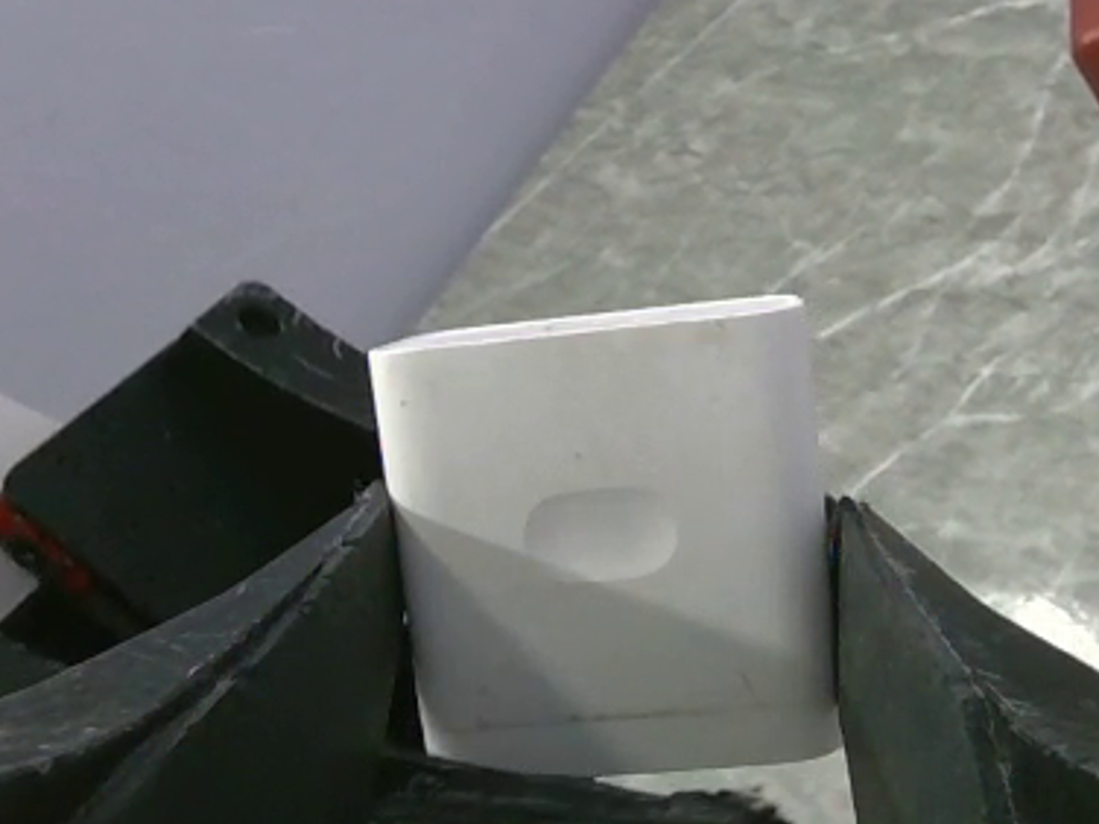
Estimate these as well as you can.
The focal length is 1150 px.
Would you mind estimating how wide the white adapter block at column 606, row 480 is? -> roughly 5.0 cm
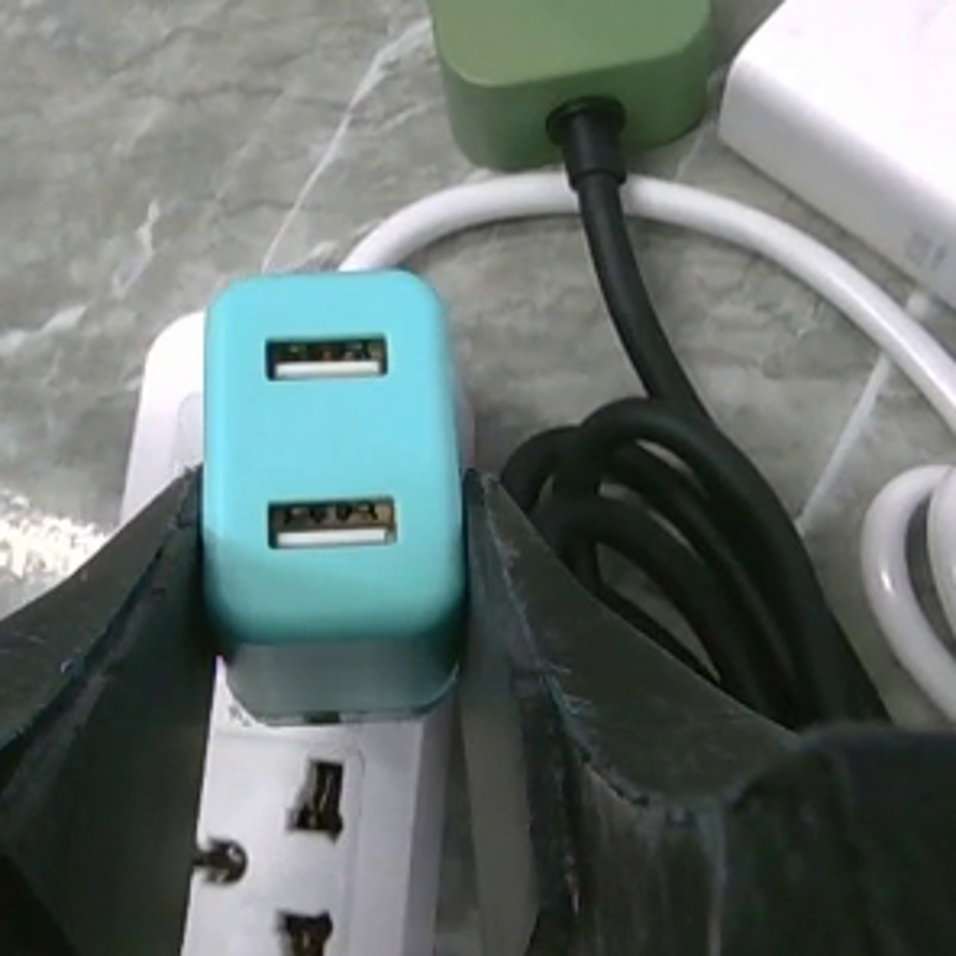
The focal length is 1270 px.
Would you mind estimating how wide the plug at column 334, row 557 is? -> roughly 2.5 cm
